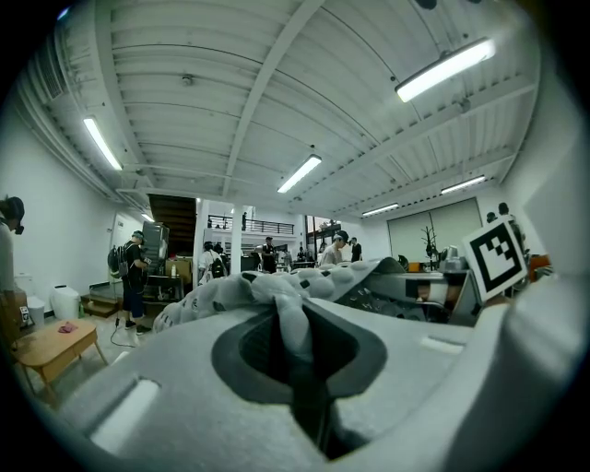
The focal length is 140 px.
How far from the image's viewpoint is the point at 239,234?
3.079 metres

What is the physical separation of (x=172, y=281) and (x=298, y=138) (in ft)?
10.175

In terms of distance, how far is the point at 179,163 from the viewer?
1.927m

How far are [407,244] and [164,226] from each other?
7.699 metres

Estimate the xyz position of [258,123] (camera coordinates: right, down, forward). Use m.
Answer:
(-0.455, -1.364, 1.467)

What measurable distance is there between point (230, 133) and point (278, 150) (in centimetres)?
76.3

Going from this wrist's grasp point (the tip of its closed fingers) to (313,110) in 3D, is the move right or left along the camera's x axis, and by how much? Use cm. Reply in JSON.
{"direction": "right", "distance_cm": 21.3}

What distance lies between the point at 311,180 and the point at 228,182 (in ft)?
5.582

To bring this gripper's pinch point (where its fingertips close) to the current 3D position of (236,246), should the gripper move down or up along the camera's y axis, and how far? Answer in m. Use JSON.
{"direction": "down", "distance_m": 0.270}

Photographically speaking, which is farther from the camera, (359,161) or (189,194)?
(189,194)

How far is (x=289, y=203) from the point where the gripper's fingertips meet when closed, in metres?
3.950

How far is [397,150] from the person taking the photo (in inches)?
66.97

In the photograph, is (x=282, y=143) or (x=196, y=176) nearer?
(x=282, y=143)

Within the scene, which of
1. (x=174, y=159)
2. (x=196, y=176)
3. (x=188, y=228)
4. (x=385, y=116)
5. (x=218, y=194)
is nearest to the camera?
(x=385, y=116)

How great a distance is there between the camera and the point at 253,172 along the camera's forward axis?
251.4 cm

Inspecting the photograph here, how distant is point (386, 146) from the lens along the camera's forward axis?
5.545 ft

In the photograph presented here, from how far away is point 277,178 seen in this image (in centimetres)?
276.5

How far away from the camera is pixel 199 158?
191.3 cm

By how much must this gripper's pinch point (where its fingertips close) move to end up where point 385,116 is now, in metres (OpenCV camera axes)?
(1.134, -1.508, 1.148)

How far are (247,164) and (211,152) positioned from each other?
0.641m

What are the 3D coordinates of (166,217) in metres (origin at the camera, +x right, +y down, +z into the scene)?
(-3.419, -0.404, 2.931)

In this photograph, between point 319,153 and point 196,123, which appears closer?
point 196,123

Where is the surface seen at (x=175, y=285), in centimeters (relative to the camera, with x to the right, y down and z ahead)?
(-211.9, 94.7, 194.7)

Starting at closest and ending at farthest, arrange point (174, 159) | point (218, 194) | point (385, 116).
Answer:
point (385, 116), point (174, 159), point (218, 194)

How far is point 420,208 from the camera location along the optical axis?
13.308 feet

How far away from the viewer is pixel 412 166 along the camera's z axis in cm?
215.0

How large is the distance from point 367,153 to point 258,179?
2.106 metres
